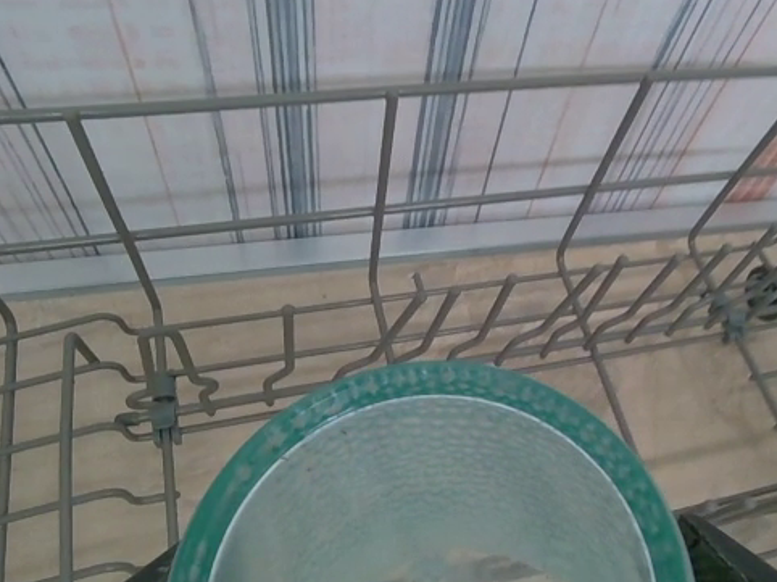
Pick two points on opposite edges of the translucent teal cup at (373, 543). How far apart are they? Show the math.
Real span ≈ 6.2 cm
Edges: (181, 543), (682, 543)
Span in pixels = 682 − 181 = 501 px
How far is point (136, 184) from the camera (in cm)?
35.3
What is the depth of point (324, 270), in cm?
40.1
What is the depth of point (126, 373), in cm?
32.9
